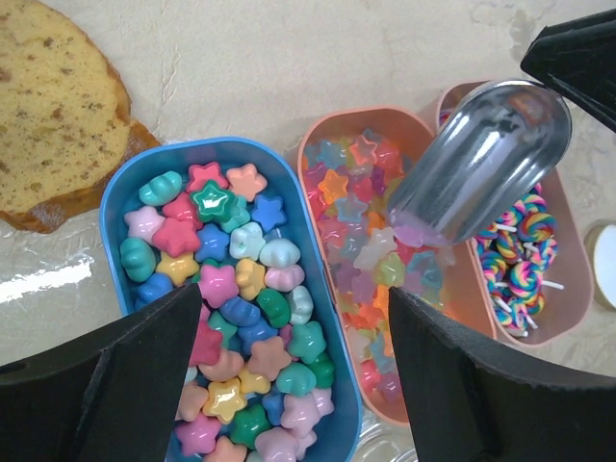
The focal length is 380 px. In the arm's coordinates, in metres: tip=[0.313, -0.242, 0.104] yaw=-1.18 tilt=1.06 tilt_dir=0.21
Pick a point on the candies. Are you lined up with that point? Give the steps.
Candies: pixel (236, 318)
Going straight down, the gripper lands at: (261, 298)
Offset right in the image ≈ -0.014 m
Offset up in the image ≈ -0.010 m
Image right, in the arm's axes = (cos(yaw), sin(yaw)) = (cos(-1.18), sin(-1.18)) = (0.381, -0.925)
Image up, in the arm's axes = (-sin(yaw), cos(yaw)) = (0.925, 0.381)
Move = offset right × image right + offset up × image up = -0.014 × (0.381, -0.925) + (-0.010) × (0.925, 0.381) = (-0.015, 0.009) m
Goal = tip + move = (0.313, -0.242) + (-0.015, 0.009) = (0.298, -0.233) m
Distance to move = √((-0.015)² + 0.009²) = 0.017 m
Lined up (within 0.02 m)? 0.017 < 0.02, so yes
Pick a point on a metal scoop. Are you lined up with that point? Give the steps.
Metal scoop: pixel (475, 163)
Going straight down, the gripper lands at: (261, 298)
Offset right in the image ≈ 0.097 m
Offset up in the image ≈ 0.068 m
Image right, in the arm's axes = (cos(yaw), sin(yaw)) = (cos(-1.18), sin(-1.18)) = (0.381, -0.925)
Image up, in the arm's axes = (-sin(yaw), cos(yaw)) = (0.925, 0.381)
Move = offset right × image right + offset up × image up = 0.097 × (0.381, -0.925) + 0.068 × (0.925, 0.381) = (0.100, -0.064) m
Goal = tip + move = (0.313, -0.242) + (0.100, -0.064) = (0.413, -0.306) m
Distance to move = √(0.100² + (-0.064)²) = 0.119 m
Lined up (within 0.02 m)? 0.119 ≥ 0.02, so no
